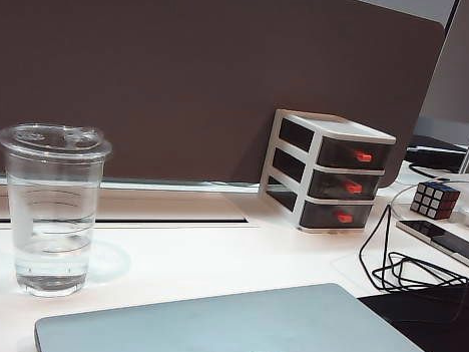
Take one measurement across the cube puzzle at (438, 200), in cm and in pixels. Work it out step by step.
Actual span: about 7.6 cm
Opposite edges: (416, 192), (453, 207)
Span in the image = sqrt((453 - 416)^2 + (207 - 192)^2) = 40 px
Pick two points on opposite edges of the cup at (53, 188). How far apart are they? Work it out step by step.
Actual span: about 15.9 cm
Opposite edges: (53, 125), (53, 296)
Span in the image = 296 - 125 = 171 px
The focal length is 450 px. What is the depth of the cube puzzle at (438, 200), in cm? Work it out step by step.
Depth = focal length * actual span / span in the image = 450 * 7.6 / 40 = 85.5 cm
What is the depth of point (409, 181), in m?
1.189
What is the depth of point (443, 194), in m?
0.885
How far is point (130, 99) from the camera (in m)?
0.675
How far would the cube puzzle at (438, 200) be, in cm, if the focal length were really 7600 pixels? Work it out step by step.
Depth = focal length * actual span / span in the image = 7600 * 7.6 / 40 = 1444.0 cm
